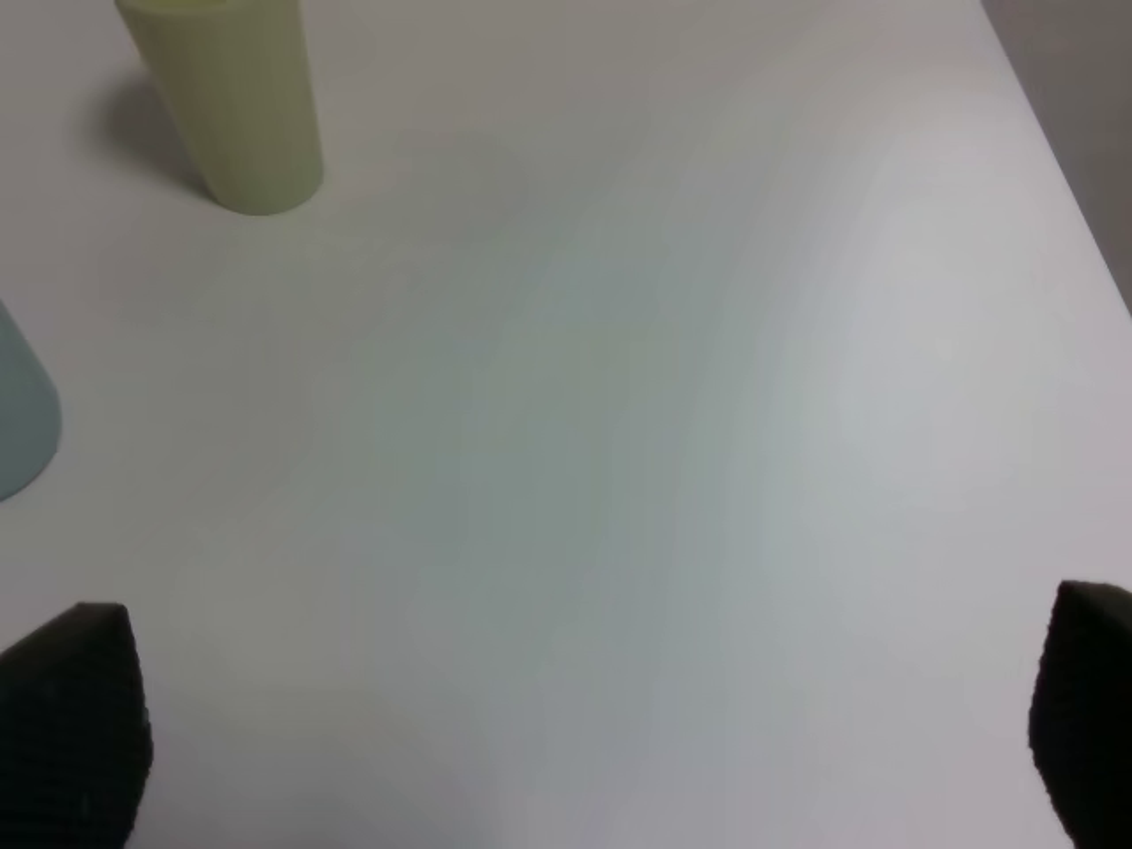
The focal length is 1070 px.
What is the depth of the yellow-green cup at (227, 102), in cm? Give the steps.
Real span ≈ 5.7 cm
Opposite edges: (169, 111), (312, 90)
Span in the image = √((312 - 169)² + (111 - 90)²) = 145 px
Depth = focal length × real span / span in the image = 1070 × 5.7 / 145 = 42.1 cm
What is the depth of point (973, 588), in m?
0.397
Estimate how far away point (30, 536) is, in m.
0.385
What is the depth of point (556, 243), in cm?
49.3
